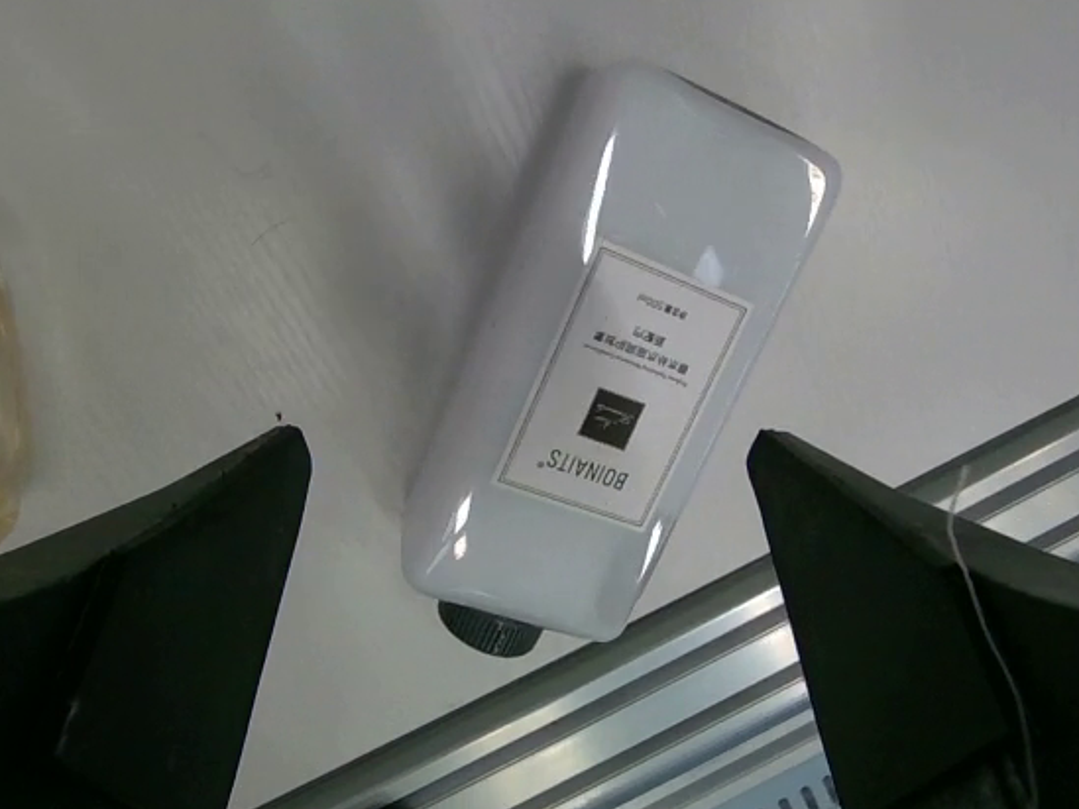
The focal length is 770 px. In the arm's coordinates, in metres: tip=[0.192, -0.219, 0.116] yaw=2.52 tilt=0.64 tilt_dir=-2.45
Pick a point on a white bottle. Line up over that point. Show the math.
White bottle: at (681, 211)
Where the gripper would land: (493, 364)
Gap right in the picture ~ 0.049 m
Gap up in the picture ~ 0.043 m
Picture right, in the arm's axes = (cos(yaw), sin(yaw)) = (cos(2.52), sin(2.52)) = (-0.813, 0.582)
Picture up, in the arm's axes = (-sin(yaw), cos(yaw)) = (-0.582, -0.813)
Move = gap right * picture right + gap up * picture up = 0.049 * (-0.813, 0.582) + 0.043 * (-0.582, -0.813) = (-0.065, -0.006) m
Target = tip + move = (0.192, -0.219) + (-0.065, -0.006) = (0.127, -0.225) m
Length of the move = sqrt((-0.065)**2 + (-0.006)**2) = 0.065 m
Lined up before moving (within 0.02 m)? 0.065 >= 0.02, so no
